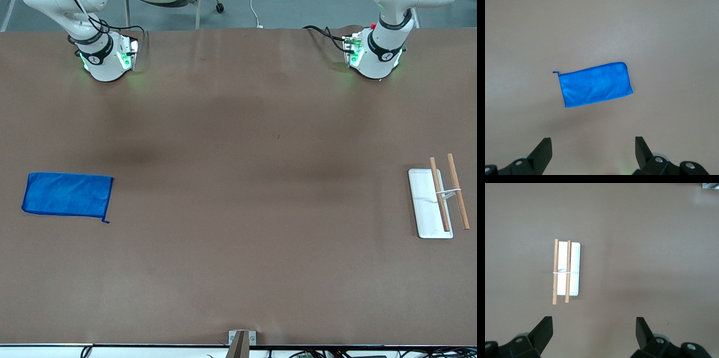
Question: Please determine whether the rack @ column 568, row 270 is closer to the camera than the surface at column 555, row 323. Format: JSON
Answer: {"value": true}

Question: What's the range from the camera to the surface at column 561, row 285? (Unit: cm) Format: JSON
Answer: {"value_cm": 59.8}

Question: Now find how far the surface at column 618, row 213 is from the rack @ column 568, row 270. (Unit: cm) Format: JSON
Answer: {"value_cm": 34.0}

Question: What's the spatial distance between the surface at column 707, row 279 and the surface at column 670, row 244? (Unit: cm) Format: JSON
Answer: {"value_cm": 26.0}

